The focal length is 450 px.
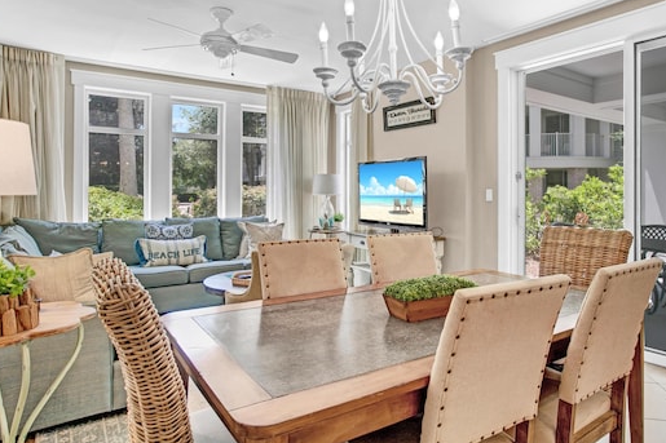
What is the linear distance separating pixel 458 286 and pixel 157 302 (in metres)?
3.29

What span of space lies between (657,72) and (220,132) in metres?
4.54

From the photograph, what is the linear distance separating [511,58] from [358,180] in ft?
6.90

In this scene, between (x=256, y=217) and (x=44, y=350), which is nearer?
(x=44, y=350)

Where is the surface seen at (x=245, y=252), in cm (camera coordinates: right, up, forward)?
(-96, -34, 503)

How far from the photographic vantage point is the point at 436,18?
3.31 metres

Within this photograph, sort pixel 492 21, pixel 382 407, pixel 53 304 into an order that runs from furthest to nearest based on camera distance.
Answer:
1. pixel 492 21
2. pixel 53 304
3. pixel 382 407

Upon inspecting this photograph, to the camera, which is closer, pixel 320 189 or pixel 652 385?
pixel 652 385

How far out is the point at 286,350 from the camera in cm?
135

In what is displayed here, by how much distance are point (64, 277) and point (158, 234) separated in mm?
2536

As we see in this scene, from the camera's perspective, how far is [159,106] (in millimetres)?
5256

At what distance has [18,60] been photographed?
4.32m

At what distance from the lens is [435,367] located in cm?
112

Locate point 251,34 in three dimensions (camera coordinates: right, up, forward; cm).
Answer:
(-55, 127, 305)

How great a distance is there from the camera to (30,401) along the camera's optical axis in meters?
2.17

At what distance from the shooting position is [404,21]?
3390 mm

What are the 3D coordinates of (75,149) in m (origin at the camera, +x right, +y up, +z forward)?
(-2.70, 0.77, 4.86)

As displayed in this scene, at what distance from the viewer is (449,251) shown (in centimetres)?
430

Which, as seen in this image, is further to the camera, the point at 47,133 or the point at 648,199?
the point at 47,133

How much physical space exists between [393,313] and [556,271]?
50.4 inches

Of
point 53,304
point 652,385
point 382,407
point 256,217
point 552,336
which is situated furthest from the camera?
point 256,217

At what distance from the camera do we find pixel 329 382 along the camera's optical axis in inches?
44.4

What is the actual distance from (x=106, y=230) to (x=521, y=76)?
13.6ft
